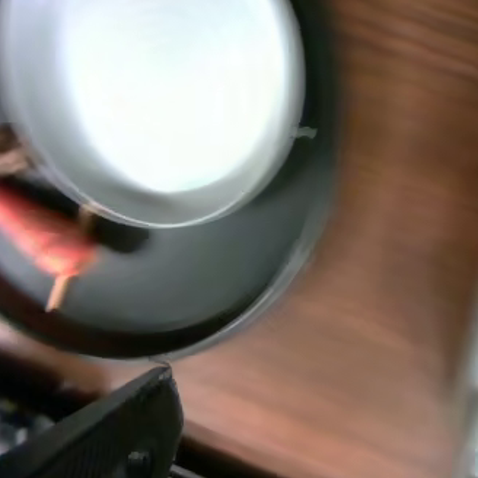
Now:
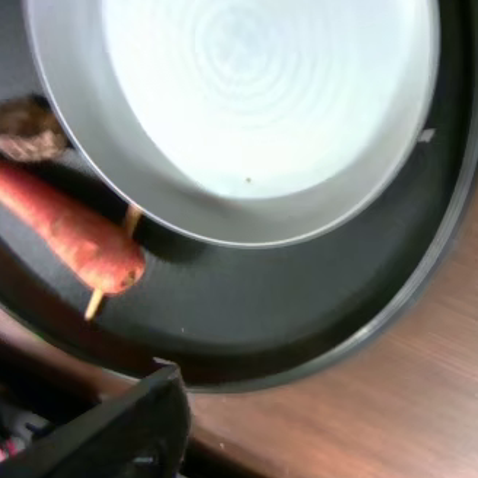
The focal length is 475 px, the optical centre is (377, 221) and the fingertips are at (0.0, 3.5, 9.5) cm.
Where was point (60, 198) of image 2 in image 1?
[25, 201]
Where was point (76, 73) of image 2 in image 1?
[35, 102]
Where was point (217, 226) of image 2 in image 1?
[153, 214]
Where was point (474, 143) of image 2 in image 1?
[336, 133]
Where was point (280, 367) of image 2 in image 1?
[205, 334]
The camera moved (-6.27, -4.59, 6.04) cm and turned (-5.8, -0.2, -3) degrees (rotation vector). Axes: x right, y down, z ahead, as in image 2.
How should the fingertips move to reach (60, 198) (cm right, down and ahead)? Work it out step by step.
Same point in image 1: (25, 201)
Lens distortion: small
Corrected for the turn = (25, 201) rotated by (5.8, 0.2, 3) degrees = (26, 134)
Parallax in y = 134 - 198 = -64 px
Pixels from centre = 134 - 221 = -87 px
Depth = (focal length * move down - pixels from centre * move ahead) / parallax = (475 * (-4.59) - (-87) * 6.04) / (-64) = (-2180.25 - (-525.48)) / (-64) = -1654.77 / (-64) = 25.9 cm
Right of the camera: about -17.5 cm
Down from the camera: about -1.2 cm
From the fingertips = (right, down, depth) - fingertips = (-17.5, -1.2, 25.9) - (0.0, 3.5, 9.5) = (-17.5, -4.7, 16.4) cm
Is that point where the fingertips would close? no
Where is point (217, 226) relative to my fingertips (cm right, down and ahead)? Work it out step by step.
Same point in image 1: (153, 214)
Lens distortion: small
Corrected for the turn = (153, 214) rotated by (5.8, 0.2, 3) degrees = (155, 154)
Parallax in y = 154 - 226 = -72 px
Pixels from centre = 154 - 221 = -67 px
Depth = (focal length * move down - pixels from centre * move ahead) / parallax = (475 * (-4.59) - (-67) * 6.04) / (-72) = (-2180.25 - (-404.68)) / (-72) = -1775.57 / (-72) = 24.7 cm
Right of the camera = (x - centre x) * depth / focal length = (217 - 377) * 24.7 / 475 = -8.3 cm
Down from the camera = (y - centre y) * depth / focal length = (226 - 221) * 24.7 / 475 = 0.3 cm
From the fingertips = (right, down, depth) - fingertips = (-8.3, 0.3, 24.7) - (0.0, 3.5, 9.5) = (-8.3, -3.2, 15.2) cm
Is that point where the fingertips would close? no
